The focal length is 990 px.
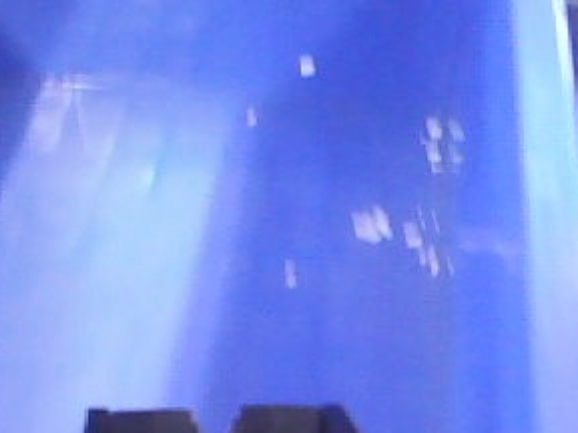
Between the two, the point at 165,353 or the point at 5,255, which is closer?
the point at 165,353

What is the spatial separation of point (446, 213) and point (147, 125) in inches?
6.93

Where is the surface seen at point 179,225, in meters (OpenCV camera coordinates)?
(-0.057, 0.005, 0.516)

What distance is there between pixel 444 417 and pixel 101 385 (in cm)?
15.2

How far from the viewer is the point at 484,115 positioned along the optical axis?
42.5 cm

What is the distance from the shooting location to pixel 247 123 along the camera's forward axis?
57.1 cm

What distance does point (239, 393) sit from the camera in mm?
445

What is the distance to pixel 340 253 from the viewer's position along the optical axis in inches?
19.85

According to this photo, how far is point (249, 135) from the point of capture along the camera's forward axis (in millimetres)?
565

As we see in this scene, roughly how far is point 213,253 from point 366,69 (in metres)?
0.140

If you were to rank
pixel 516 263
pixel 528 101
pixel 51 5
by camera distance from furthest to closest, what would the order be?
pixel 51 5, pixel 528 101, pixel 516 263

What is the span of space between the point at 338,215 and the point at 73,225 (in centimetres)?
13.9

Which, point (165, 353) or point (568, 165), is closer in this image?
point (568, 165)

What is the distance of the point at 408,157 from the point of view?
1.825 feet

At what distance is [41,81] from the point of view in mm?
586

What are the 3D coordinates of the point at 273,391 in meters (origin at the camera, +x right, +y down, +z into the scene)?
(-0.007, 0.079, 0.447)

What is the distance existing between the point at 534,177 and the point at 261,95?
0.295m

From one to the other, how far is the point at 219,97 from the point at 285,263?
131 mm

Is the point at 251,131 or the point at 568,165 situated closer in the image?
the point at 568,165

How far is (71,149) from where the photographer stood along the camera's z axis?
553 mm

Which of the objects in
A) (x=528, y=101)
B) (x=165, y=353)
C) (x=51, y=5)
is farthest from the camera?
(x=51, y=5)

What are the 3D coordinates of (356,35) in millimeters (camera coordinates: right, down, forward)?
(36, -99, 542)

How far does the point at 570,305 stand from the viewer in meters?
0.272
